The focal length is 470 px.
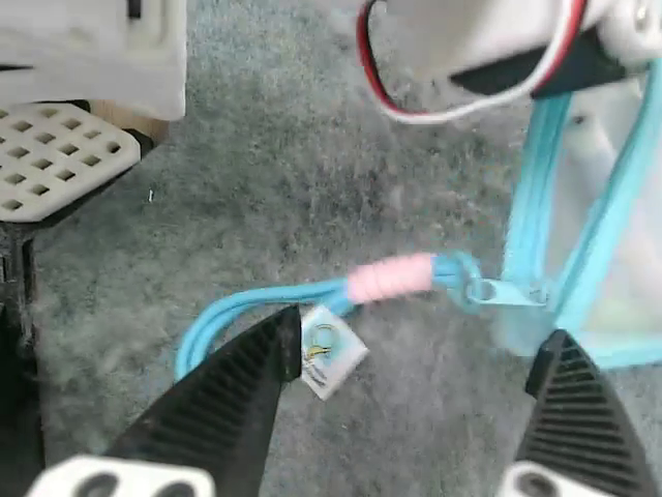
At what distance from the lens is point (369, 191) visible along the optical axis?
0.752 feet

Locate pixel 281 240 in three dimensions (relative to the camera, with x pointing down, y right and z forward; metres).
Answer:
(-0.004, -0.027, 0.219)

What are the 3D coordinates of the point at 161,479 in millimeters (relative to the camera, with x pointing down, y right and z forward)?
(35, -27, 71)

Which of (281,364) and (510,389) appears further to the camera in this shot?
(510,389)

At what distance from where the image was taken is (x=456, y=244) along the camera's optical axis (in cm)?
24.0

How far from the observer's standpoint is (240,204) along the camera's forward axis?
0.215 meters

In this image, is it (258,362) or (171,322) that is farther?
(171,322)

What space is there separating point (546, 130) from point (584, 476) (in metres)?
0.129

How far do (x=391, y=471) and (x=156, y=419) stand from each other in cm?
17.5

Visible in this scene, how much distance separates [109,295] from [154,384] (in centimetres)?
4.4

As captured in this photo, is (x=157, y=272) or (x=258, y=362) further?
(x=157, y=272)

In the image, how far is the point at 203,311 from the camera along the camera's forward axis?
0.210 m

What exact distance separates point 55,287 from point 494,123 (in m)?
0.222

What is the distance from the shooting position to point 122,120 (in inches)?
7.53

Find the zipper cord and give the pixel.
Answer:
[388,278]

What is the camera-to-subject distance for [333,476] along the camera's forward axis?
0.736ft

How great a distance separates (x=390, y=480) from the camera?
9.10 inches

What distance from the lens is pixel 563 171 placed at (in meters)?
0.254
